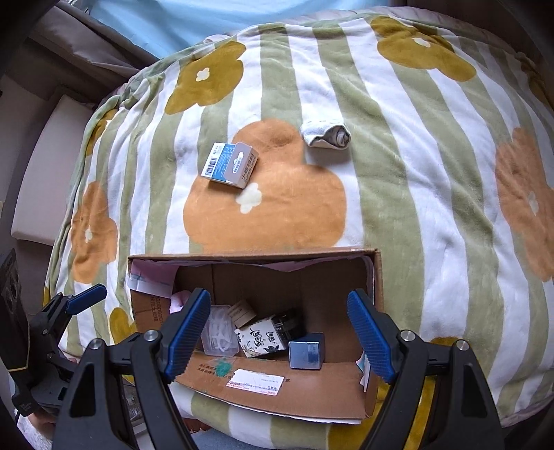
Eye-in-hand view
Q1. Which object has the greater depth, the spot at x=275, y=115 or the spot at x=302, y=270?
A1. The spot at x=275, y=115

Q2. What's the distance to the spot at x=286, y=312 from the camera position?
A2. 24.3 cm

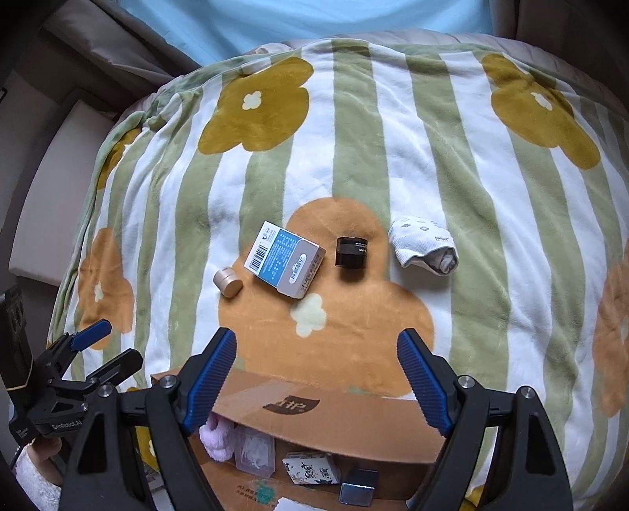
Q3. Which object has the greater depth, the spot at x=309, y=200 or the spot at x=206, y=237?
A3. The spot at x=206, y=237

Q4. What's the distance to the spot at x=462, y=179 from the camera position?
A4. 24.2 cm

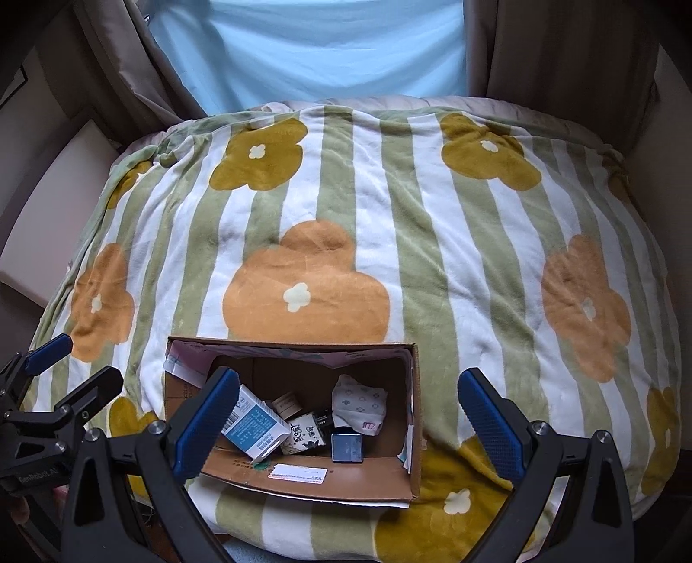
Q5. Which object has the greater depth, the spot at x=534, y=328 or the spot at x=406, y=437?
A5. The spot at x=534, y=328

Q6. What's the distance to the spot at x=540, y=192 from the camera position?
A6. 40.4 cm

